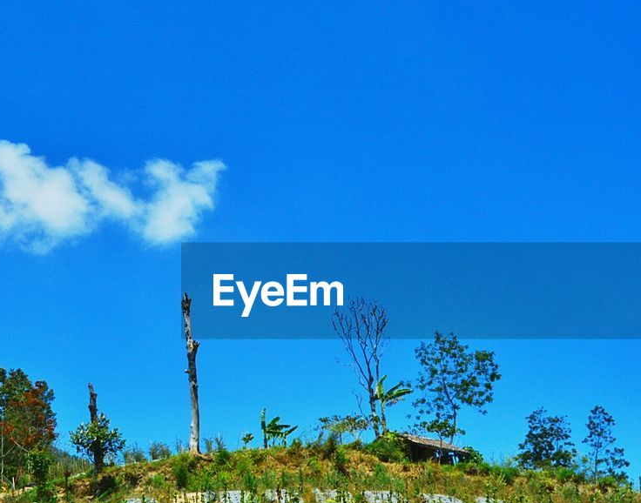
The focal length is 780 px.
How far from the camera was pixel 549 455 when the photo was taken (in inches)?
1453

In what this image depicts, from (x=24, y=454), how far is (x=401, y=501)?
1707 cm

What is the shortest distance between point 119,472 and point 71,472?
2284 mm

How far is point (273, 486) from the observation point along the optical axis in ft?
48.5

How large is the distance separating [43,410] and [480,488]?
80.1 ft

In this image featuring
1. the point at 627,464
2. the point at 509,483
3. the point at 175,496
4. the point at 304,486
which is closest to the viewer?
the point at 175,496

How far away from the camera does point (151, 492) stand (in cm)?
1563

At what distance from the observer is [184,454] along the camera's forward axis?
65.7 feet

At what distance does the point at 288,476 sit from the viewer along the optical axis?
15789 mm

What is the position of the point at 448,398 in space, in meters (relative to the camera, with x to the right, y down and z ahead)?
(5.73, 6.60, 34.11)

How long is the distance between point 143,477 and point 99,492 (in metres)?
1.39

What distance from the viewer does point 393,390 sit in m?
29.7

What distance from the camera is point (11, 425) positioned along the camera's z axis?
29243 millimetres

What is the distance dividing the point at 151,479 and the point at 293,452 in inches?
149

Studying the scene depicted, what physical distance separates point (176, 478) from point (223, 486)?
2.26m

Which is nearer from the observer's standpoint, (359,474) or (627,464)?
(359,474)

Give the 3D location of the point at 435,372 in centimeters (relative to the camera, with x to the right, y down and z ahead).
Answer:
(515, 549, 3450)

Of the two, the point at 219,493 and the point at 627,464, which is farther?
the point at 627,464

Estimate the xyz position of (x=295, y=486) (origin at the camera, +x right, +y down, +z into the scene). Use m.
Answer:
(-0.47, 4.55, 14.72)

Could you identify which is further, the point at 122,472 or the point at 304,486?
the point at 122,472

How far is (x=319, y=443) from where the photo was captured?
65.7 ft

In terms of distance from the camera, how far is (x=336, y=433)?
67.9ft

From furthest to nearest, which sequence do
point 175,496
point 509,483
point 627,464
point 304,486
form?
point 627,464 > point 509,483 > point 304,486 > point 175,496
